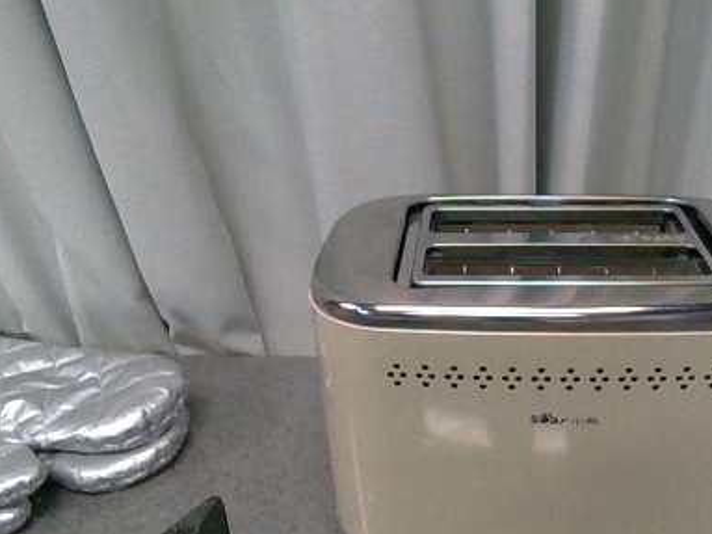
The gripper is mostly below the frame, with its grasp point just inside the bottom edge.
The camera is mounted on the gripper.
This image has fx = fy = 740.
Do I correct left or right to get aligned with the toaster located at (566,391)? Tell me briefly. Looks like right.
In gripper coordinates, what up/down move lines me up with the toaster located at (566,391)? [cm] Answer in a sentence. It's 11.8 centimetres down in the gripper's frame.
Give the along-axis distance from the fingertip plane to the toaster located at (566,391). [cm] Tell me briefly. 21.2 centimetres forward.
